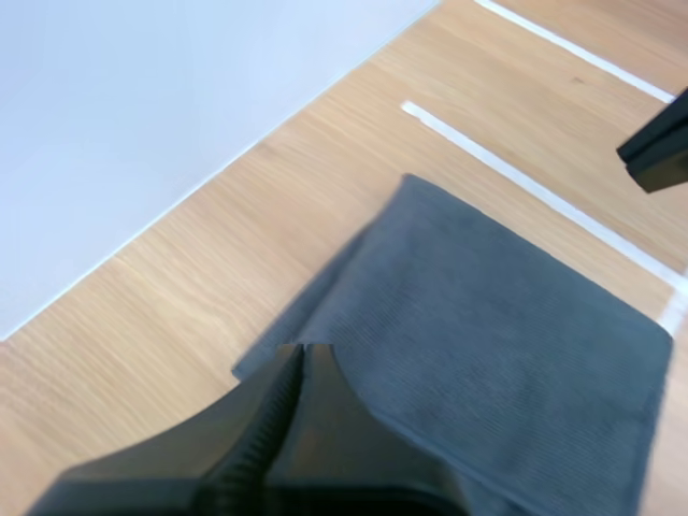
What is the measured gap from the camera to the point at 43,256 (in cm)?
23.3

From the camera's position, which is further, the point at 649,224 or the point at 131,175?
the point at 649,224

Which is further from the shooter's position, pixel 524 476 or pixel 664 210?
pixel 664 210

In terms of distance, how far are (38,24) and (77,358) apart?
17.8 centimetres

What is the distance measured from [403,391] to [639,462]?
134 millimetres

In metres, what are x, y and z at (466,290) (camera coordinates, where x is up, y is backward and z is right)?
(-0.023, -0.267, 0.073)

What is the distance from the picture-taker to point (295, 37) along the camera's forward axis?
0.915 feet

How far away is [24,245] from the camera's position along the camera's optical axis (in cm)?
21.9

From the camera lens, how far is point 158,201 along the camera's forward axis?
0.914 ft

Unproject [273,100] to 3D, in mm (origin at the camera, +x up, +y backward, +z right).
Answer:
(113, -304, -57)

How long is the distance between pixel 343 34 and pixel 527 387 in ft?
0.919

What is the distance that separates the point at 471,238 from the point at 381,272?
0.064 metres

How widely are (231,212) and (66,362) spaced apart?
0.135 metres

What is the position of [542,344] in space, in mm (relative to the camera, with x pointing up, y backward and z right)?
(-55, -256, 118)

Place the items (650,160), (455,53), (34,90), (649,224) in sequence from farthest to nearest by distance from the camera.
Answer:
(455,53) > (649,224) > (34,90) > (650,160)

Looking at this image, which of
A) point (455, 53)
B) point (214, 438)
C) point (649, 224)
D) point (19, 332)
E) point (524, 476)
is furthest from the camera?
point (455, 53)

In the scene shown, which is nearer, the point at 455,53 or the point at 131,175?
the point at 131,175

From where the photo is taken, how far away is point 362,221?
295 mm

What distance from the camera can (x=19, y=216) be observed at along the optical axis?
8.12 inches

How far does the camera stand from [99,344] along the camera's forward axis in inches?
9.83

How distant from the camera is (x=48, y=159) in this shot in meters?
0.199

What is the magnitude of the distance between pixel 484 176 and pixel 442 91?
0.294ft

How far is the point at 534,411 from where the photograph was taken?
9.51 inches
